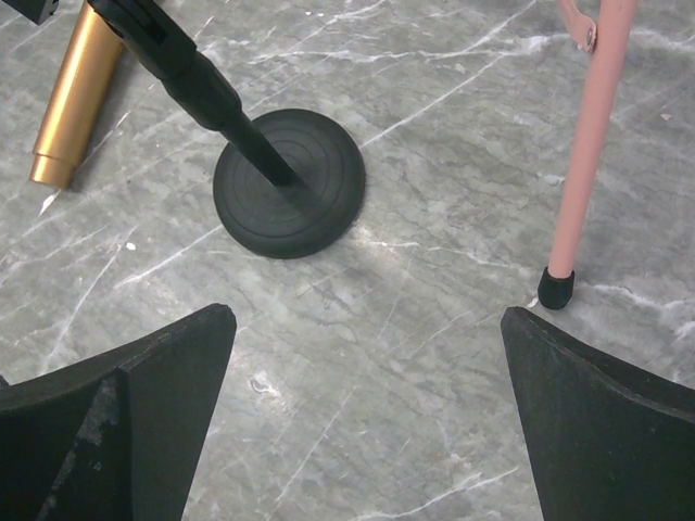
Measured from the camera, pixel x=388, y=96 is 13.5 in away.
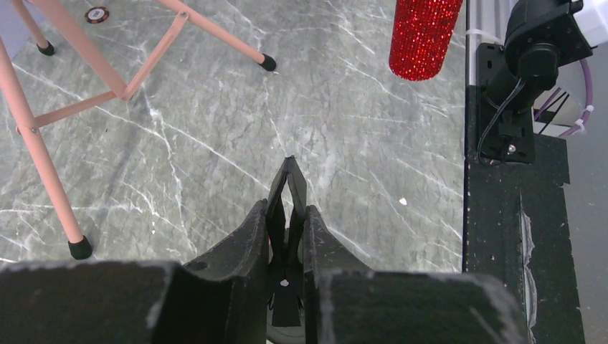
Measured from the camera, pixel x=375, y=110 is 17.2 in away.
